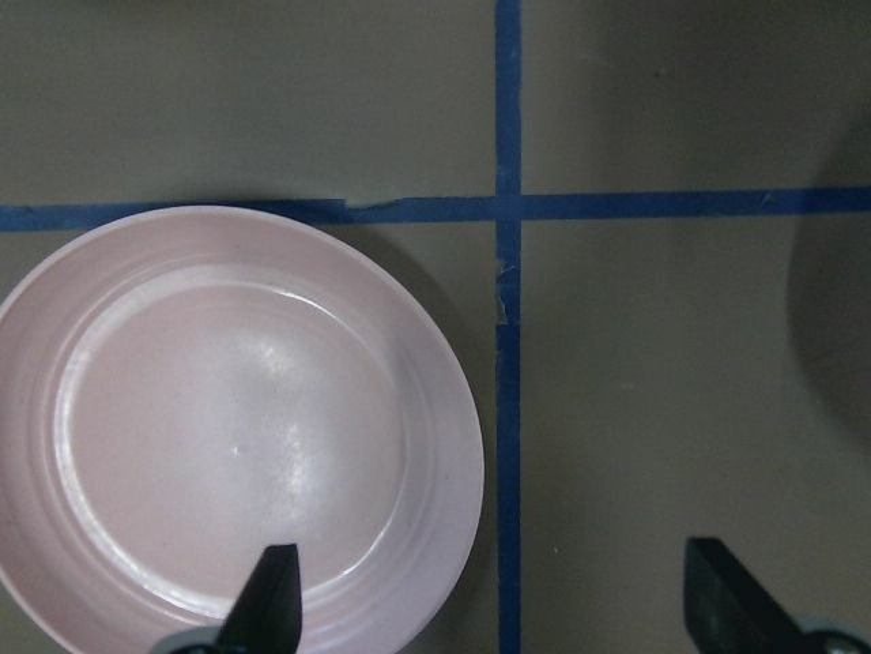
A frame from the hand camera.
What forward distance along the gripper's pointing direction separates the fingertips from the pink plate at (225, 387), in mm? ~91 mm
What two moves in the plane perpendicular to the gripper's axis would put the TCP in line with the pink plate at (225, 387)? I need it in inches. left by 3.8 in, up by 1.0 in
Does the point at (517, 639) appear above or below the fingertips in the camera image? below
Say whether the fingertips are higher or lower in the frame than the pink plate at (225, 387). lower
